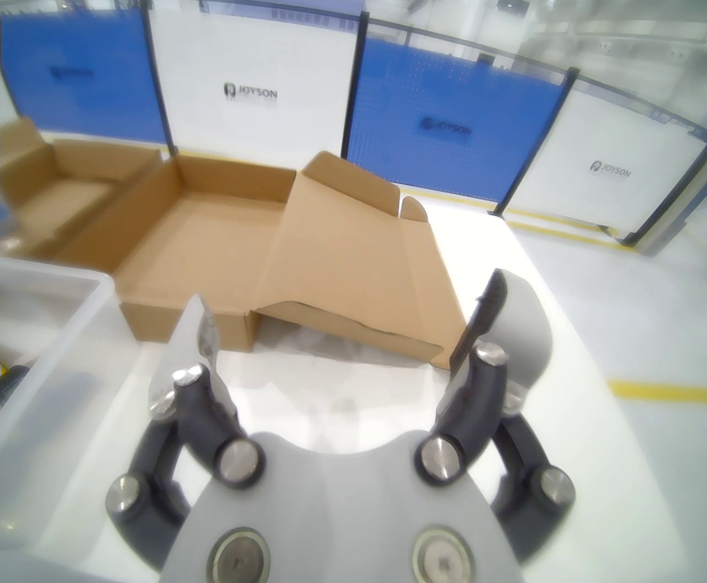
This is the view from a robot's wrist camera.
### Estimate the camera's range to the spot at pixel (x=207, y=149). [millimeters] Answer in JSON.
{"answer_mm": 2289}

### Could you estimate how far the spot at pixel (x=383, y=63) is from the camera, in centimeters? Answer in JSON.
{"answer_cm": 176.6}

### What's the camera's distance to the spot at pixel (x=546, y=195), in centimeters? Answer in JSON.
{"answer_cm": 241.6}

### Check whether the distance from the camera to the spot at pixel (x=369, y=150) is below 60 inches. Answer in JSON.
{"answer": false}

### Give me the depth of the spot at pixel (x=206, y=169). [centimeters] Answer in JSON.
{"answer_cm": 46.0}

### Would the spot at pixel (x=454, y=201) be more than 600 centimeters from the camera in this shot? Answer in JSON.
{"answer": false}

